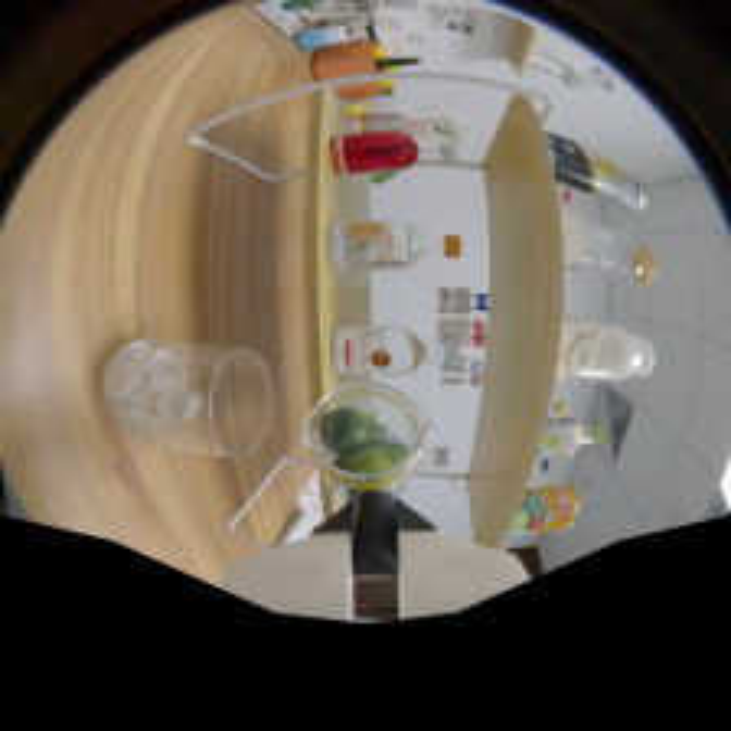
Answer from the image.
**Question:** The surface at (210, 396) or the surface at (174, 230): which one is nearer the camera? Tell me briefly.
**Answer:** the surface at (210, 396)

**Question:** Which is closer to the camera if you compare the surface at (435, 445) and the surface at (148, 279)? Tell me briefly.
**Answer:** The surface at (148, 279) is the nearer one.

**Question:** Estimate how far from the lens the surface at (546, 386) is. Tell me briefly.
**Answer:** Around 17.3 cm.

**Question:** Find the real distance, not the image one, between the surface at (546, 386) and the surface at (138, 438). Tell me briefly.
**Answer:** Roughly 33.1 cm in a straight line.

**Question:** Which one's further back, the surface at (138, 438) or the surface at (455, 226)? Tell me briefly.
**Answer:** The surface at (455, 226) is farther.

**Question:** For the log: distance between the surface at (148, 279) and the surface at (435, 445)? Tell me briefly.
**Answer:** About 226.3 cm apart.

